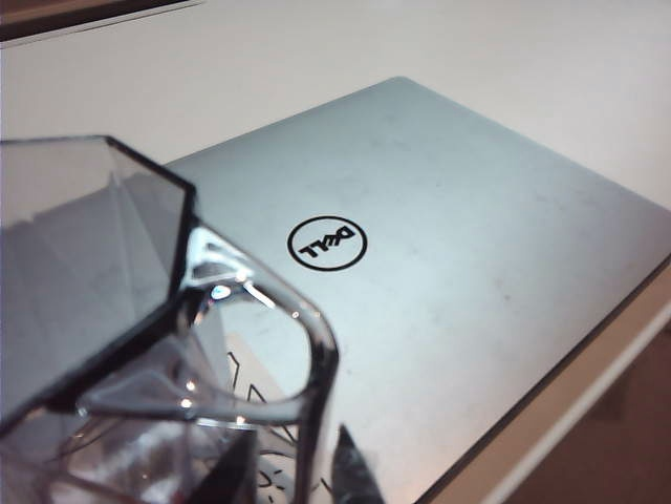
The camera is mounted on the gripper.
- range to the point at (388, 395) (millimetres): 182
- foreground pick, the point at (246, 352) vs the point at (603, 93): point at (246, 352)
- sensor-to-point at (415, 428) distance (millimetres): 173
- the point at (394, 180) camera distance (millimetres): 280
- depth reading for the point at (537, 101) (millimetres): 398
- the point at (269, 57) distance from lens (millimetres): 451
- range the point at (603, 93) to the point at (388, 395) (millimetres): 360
